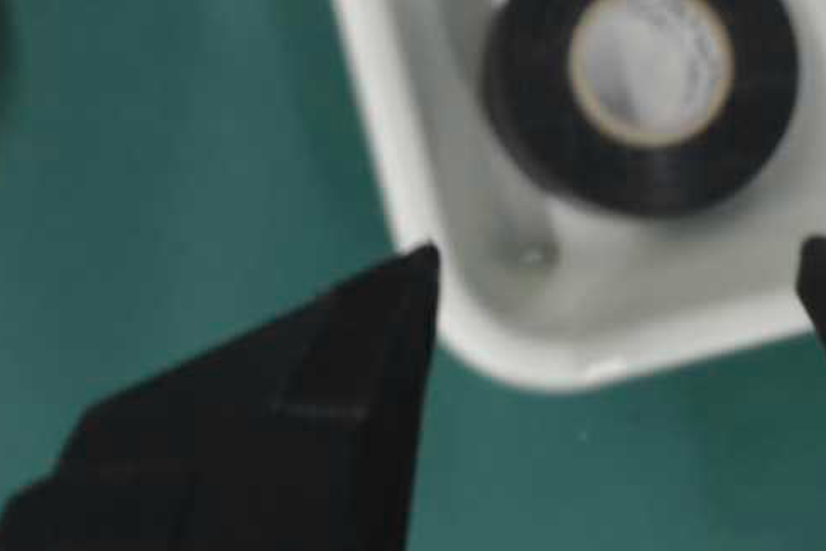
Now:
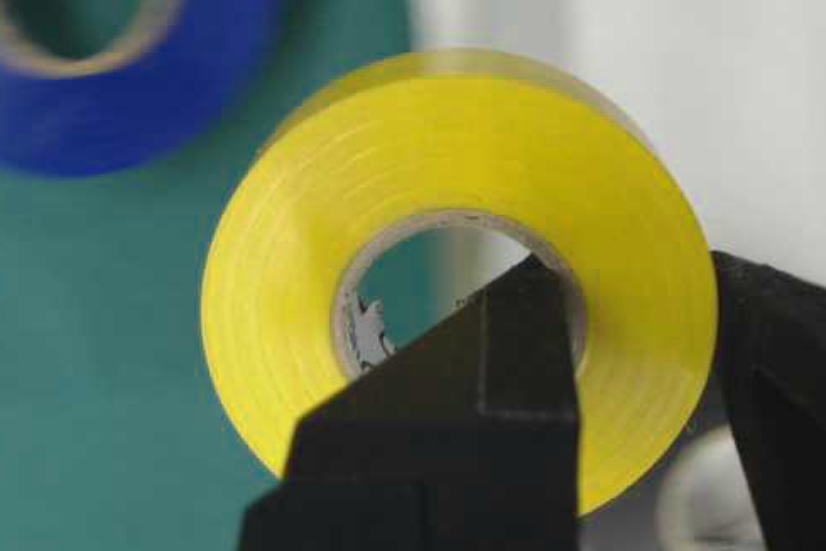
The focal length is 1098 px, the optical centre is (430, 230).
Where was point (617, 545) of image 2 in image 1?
[529, 142]
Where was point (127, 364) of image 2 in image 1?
[61, 9]
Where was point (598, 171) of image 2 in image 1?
out of view
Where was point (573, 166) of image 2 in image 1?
out of view
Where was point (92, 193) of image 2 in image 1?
out of view
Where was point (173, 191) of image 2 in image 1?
out of view
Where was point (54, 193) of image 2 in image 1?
out of view
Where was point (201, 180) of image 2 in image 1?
out of view
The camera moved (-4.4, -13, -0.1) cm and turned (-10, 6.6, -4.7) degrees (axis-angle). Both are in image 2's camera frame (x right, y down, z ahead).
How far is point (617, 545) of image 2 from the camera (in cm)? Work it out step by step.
Same point in image 1: (529, 142)
Lens distortion: small
Without the rotation = (529, 142) rotated by (10, -6.6, 4.7) degrees = (418, -51)
Disparity in y = -51 - 545 = -596 px
Pixels from centre = -51 - 230 = -281 px
Depth = (focal length * move down - pixels from centre * move ahead) / disparity = (1098 * (-13) - (-281) * (-0.1)) / (-596) = (-14274 - 28.1) / (-596) = -14302.1 / (-596) = 24.0 cm
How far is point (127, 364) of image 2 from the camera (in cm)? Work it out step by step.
Same point in image 1: (61, 9)
Lens distortion: small
Without the rotation = (61, 9) rotated by (10, -6.6, 4.7) degrees = (-82, -255)
Disparity in y = -255 - 364 = -619 px
Pixels from centre = -255 - 230 = -485 px
Depth = (focal length * move down - pixels from centre * move ahead) / disparity = (1098 * (-13) - (-485) * (-0.1)) / (-619) = (-14274 - 48.5) / (-619) = -14322.5 / (-619) = 23.1 cm
